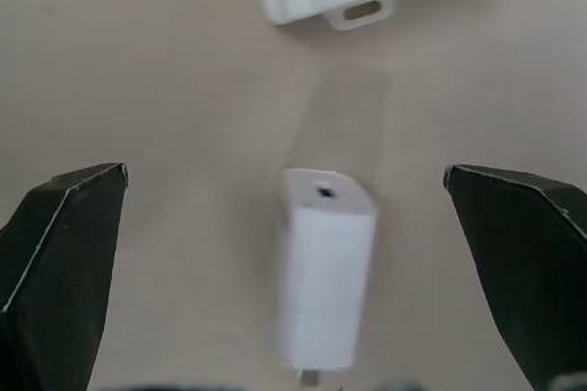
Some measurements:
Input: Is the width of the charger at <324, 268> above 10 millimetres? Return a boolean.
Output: true
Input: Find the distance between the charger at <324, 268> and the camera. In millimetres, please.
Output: 145 millimetres or so.
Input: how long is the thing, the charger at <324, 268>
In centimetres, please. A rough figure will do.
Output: 6 centimetres or so.
